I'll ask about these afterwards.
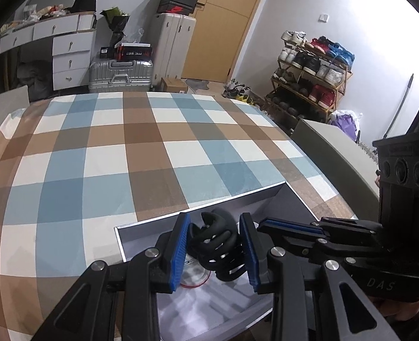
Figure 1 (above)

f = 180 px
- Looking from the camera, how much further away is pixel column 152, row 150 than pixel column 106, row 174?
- 2.3 in
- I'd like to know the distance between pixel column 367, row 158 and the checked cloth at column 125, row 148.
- 30.8 in
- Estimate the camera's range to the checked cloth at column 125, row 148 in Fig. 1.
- 10.1 in
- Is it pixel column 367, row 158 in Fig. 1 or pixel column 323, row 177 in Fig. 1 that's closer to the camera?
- pixel column 323, row 177 in Fig. 1
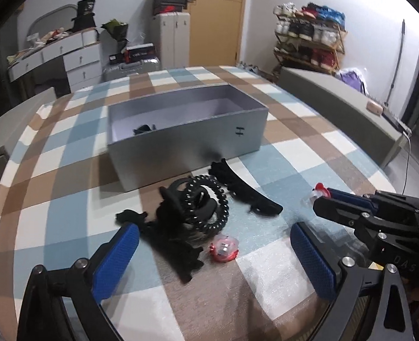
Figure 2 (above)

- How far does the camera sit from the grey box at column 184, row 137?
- 6.9 in
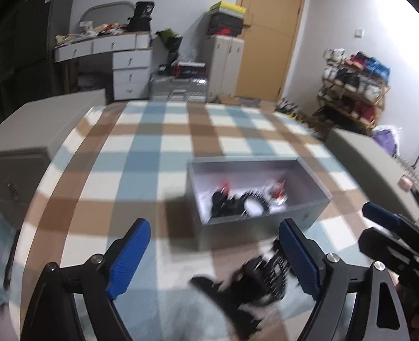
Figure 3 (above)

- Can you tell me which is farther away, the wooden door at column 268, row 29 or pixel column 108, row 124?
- the wooden door at column 268, row 29
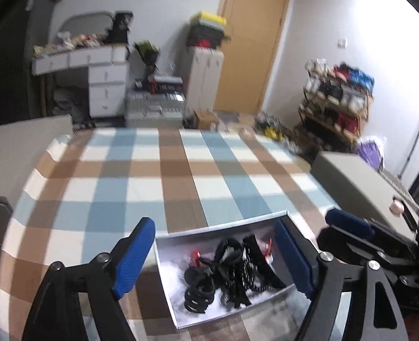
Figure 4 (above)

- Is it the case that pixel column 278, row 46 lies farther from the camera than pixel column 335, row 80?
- yes
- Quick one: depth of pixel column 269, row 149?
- 21.6 in
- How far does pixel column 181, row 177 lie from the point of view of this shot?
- 14.3 in
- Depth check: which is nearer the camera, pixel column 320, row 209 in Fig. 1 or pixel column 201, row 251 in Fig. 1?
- pixel column 201, row 251 in Fig. 1
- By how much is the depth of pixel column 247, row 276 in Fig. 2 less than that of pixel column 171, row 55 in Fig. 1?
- 46.0 in
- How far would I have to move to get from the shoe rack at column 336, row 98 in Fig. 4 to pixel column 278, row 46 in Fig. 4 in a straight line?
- 51.7 in
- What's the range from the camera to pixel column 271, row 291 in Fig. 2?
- 4.7 in
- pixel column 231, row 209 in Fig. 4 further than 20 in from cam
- no
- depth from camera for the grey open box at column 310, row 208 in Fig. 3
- 7.7 in
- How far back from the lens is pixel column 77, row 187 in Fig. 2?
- 7.2 in
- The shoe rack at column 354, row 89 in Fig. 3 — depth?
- 40.7 in
